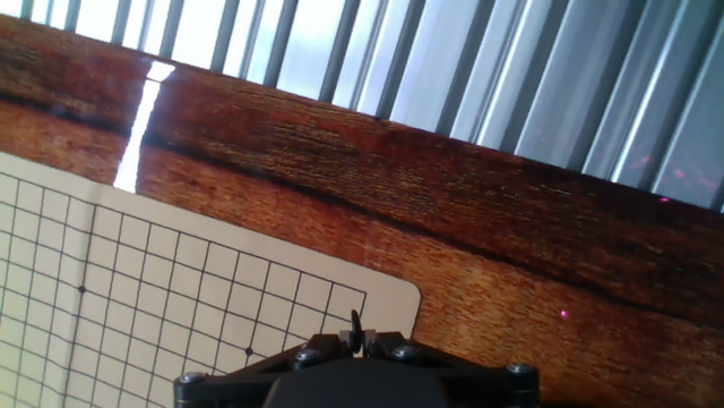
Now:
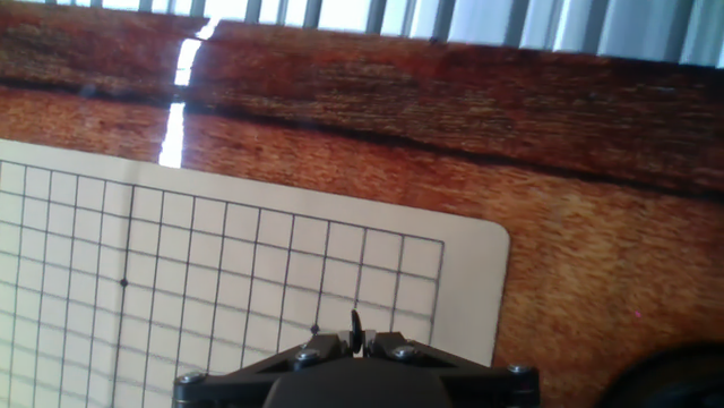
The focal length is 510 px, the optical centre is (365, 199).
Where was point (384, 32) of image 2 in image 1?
[334, 103]
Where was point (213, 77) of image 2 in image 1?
[175, 117]
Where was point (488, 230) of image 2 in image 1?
[404, 288]
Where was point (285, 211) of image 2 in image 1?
[232, 247]
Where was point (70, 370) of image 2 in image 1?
[28, 357]
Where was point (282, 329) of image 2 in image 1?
[220, 347]
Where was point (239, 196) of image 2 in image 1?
[191, 228]
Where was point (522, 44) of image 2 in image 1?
[451, 135]
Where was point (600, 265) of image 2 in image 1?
[491, 329]
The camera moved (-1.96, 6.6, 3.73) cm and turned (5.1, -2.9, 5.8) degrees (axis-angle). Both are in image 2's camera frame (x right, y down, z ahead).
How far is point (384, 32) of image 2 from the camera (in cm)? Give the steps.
Same point in image 1: (334, 103)
Lens distortion: small
Corrected for the turn = (334, 103) rotated by (-5.1, 2.9, -5.8) degrees = (353, 152)
Disparity in y = 152 - 32 = 120 px
Pixels from centre = 152 - 199 = -47 px
Depth = (focal length * move down - pixels from centre * move ahead) / disparity = (510 * 6.6 - (-47) * 3.73) / 120 = (3366 - (-175.31)) / 120 = 3541.31 / 120 = 29.5 cm
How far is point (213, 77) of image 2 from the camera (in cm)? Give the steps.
Same point in image 1: (175, 117)
Lens distortion: small
Corrected for the turn = (175, 117) rotated by (-5.1, 2.9, -5.8) degrees = (201, 182)
Disparity in y = 182 - 77 = 105 px
Pixels from centre = 182 - 199 = -17 px
Depth = (focal length * move down - pixels from centre * move ahead) / disparity = (510 * 6.6 - (-17) * 3.73) / 105 = (3366 - (-63.41)) / 105 = 3429.41 / 105 = 32.7 cm
